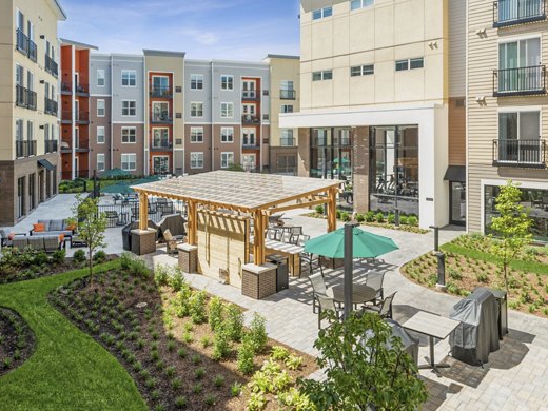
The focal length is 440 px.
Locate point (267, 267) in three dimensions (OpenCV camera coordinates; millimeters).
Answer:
(-216, 1978, 14195)

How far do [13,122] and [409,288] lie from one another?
2383cm

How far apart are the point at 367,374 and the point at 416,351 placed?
449 cm

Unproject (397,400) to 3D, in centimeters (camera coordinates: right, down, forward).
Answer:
(130, 205, 460)

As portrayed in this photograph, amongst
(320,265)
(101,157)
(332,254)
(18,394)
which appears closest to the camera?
(18,394)

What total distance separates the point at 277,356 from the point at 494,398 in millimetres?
4354

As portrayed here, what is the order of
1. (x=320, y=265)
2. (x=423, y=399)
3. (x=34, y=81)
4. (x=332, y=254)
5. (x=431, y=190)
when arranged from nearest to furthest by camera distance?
(x=423, y=399) < (x=332, y=254) < (x=320, y=265) < (x=431, y=190) < (x=34, y=81)

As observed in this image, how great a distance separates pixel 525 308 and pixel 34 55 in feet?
107

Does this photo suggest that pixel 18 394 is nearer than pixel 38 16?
Yes

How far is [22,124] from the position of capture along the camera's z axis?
2834 cm

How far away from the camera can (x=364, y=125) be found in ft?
90.0

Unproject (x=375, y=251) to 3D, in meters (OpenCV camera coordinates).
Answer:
(2.75, 1.24, 11.84)

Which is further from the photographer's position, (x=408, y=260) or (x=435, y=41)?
(x=435, y=41)

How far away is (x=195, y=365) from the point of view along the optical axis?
9681mm

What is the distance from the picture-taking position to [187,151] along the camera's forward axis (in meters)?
54.7

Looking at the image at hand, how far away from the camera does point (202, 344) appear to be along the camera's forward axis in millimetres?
10595

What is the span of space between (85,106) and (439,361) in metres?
53.1

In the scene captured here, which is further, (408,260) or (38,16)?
(38,16)

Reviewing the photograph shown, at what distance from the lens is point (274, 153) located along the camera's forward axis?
56.9m

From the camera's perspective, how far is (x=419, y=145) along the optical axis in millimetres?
24596

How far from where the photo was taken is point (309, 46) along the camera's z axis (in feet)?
104

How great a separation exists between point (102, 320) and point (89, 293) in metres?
2.40

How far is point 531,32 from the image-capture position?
65.5 ft
